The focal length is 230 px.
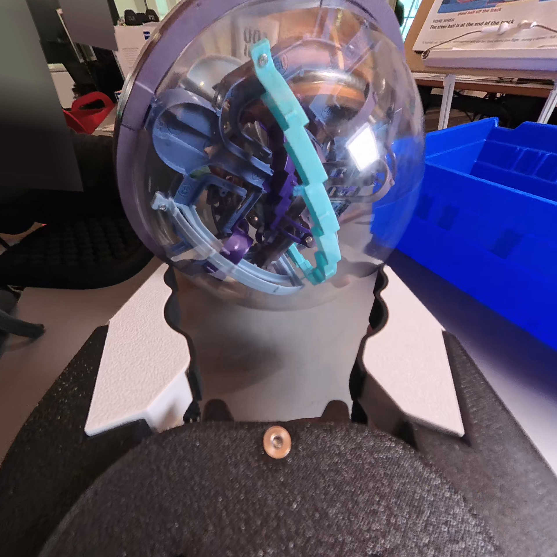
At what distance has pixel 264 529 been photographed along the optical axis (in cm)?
3.9

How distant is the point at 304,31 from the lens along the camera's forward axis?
0.273 feet

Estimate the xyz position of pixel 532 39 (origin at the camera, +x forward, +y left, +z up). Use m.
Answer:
(0.276, -0.300, 0.282)

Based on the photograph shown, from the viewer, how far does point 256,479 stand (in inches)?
1.75

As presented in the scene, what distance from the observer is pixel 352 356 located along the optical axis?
18.7 cm

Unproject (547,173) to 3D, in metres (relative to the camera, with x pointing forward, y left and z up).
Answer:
(0.278, -0.320, 0.125)

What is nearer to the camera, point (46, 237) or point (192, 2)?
point (192, 2)

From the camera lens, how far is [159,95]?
0.278ft

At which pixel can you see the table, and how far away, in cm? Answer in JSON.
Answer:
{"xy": [60, 316], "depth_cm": 22.9}

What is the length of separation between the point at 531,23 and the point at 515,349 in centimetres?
36.9

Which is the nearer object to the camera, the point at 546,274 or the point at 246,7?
the point at 246,7

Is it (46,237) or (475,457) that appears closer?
(475,457)

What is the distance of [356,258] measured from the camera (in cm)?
11.1

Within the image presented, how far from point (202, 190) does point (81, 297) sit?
0.24 meters

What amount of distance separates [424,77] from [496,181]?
1.87 metres

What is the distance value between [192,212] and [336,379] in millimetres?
151

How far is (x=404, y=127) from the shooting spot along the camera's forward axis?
9.6 cm

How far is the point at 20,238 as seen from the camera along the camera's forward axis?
0.33 metres

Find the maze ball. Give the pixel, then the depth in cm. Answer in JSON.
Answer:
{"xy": [268, 150], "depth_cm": 8.9}
